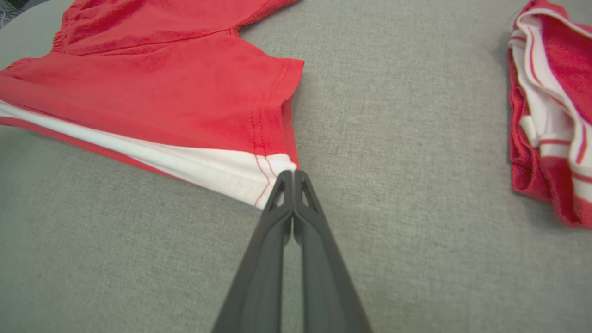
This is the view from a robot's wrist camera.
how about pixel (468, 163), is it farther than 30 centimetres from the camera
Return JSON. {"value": false}
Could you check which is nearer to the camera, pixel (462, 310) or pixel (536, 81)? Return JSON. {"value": "pixel (462, 310)"}
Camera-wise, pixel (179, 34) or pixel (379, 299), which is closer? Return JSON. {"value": "pixel (379, 299)"}
